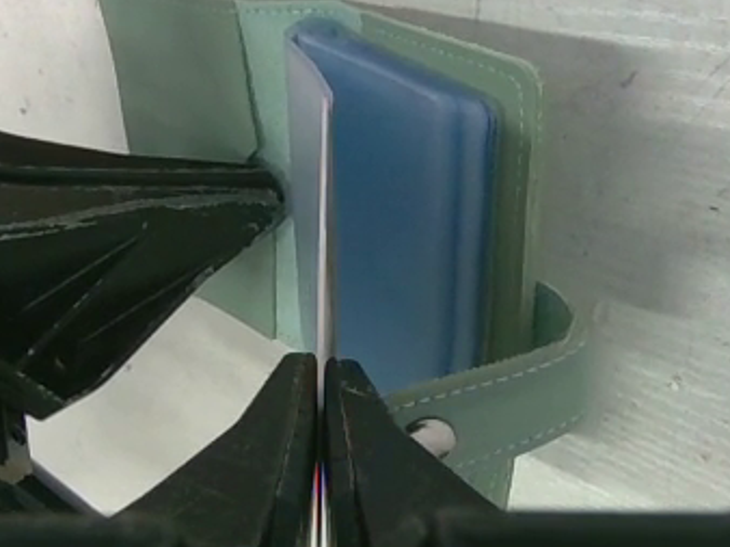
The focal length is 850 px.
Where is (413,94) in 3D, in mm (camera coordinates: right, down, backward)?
(9, -34, -162)

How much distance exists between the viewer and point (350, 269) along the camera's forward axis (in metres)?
0.20

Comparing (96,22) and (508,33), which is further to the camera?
(96,22)

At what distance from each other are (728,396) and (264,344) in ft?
0.47

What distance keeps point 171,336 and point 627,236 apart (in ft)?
0.61

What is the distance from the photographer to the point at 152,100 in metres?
0.25

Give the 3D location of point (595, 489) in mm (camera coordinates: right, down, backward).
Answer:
(55, 52, -207)

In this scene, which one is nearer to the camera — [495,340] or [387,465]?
[387,465]

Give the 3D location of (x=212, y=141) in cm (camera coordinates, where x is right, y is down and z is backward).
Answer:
(-4.4, -3.8, -24.2)

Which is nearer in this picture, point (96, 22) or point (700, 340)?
point (700, 340)

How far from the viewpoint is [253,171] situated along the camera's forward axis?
229 millimetres

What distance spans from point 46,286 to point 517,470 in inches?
5.10

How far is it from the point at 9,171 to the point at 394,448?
14.3 centimetres

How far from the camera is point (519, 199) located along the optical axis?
0.526ft

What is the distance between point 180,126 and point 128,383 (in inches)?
5.53

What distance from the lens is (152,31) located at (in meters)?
0.24

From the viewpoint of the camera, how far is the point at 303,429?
0.360 ft

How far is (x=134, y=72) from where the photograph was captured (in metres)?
0.25

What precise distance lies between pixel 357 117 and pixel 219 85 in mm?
67

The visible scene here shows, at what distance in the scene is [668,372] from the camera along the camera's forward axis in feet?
0.60

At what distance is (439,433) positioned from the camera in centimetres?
14.4

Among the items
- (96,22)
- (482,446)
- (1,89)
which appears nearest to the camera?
(482,446)

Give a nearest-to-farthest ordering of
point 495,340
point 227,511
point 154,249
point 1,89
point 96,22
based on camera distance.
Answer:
point 227,511 → point 495,340 → point 154,249 → point 96,22 → point 1,89
